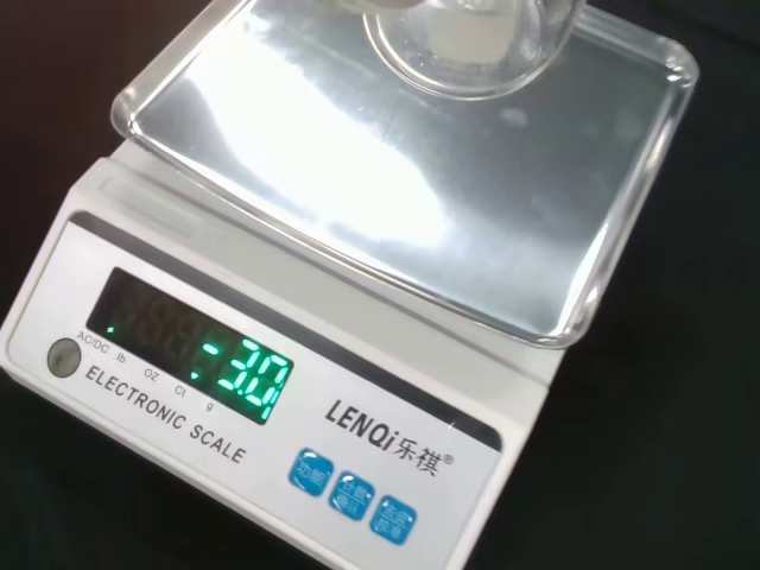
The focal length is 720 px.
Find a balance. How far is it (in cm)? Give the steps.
Location: (315, 293)
Endpoints: (115, 104), (573, 341)
Size in the image = √((573 - 115)² + (341 - 104)²) = 516 px
True size ≈ 18.1 cm
Depth = focal length × true size / size in the image = 720 × 18.1 / 516 = 25.3 cm
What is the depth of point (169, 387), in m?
0.264
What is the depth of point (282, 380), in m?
0.258
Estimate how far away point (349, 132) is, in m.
0.277
